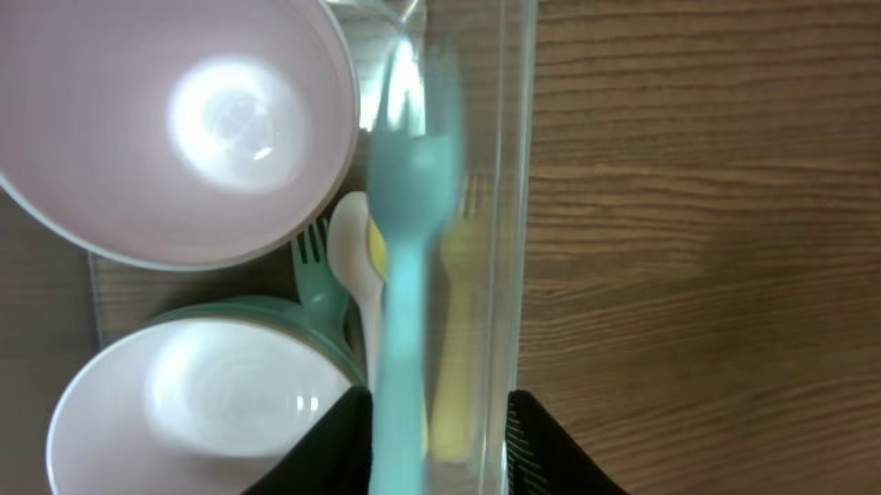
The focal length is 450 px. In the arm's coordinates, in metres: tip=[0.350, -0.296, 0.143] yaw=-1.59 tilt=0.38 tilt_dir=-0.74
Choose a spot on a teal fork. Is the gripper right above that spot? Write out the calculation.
Teal fork: at (322, 293)
Going straight down, the gripper lands at: (371, 269)
Error right in the picture ≈ -0.024 m
Error up in the picture ≈ -0.014 m
Picture right, in the arm's axes = (cos(yaw), sin(yaw)) = (cos(-1.59), sin(-1.59)) = (-0.019, -1.000)
Picture up, in the arm's axes = (-sin(yaw), cos(yaw)) = (1.000, -0.019)
Move = error right * picture right + error up * picture up = -0.024 * (-0.019, -1.000) + (-0.014) * (1.000, -0.019) = (-0.014, 0.024) m
Target = tip + move = (0.350, -0.296) + (-0.014, 0.024) = (0.336, -0.272) m
Distance to move = sqrt((-0.014)^2 + 0.024^2) = 0.028 m
Lined up (within 0.02 m)? 0.028 >= 0.02, so no
